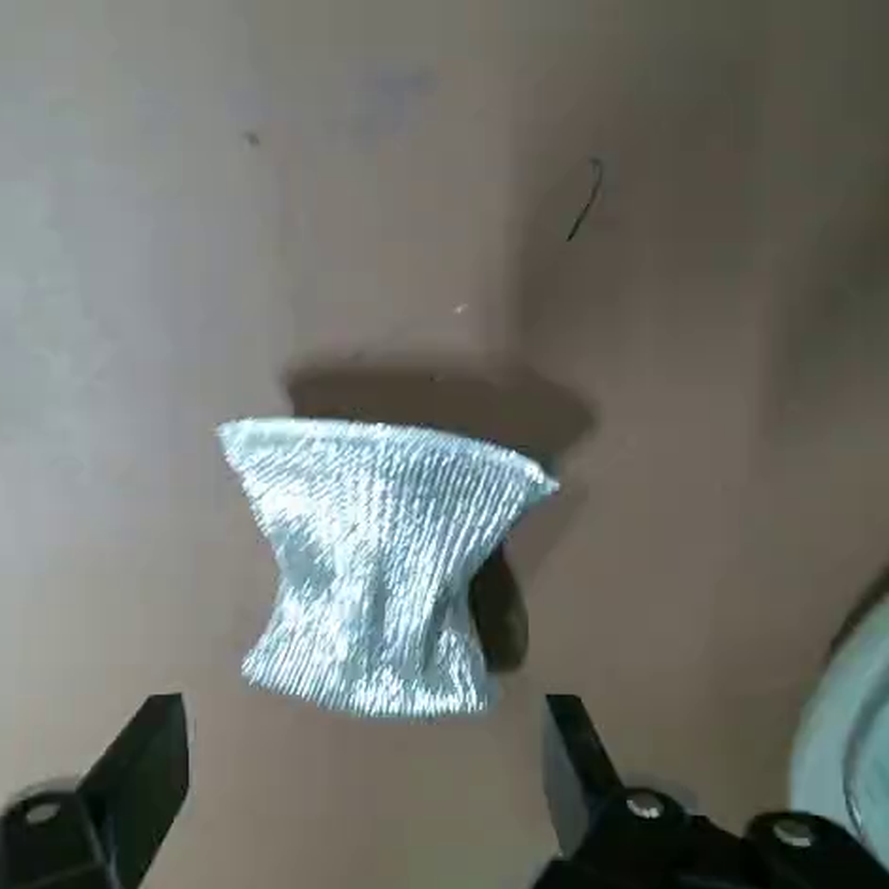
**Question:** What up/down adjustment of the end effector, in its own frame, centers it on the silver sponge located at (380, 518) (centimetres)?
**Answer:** 3.0 cm up

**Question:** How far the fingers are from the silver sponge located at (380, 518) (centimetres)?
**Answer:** 6.6 cm

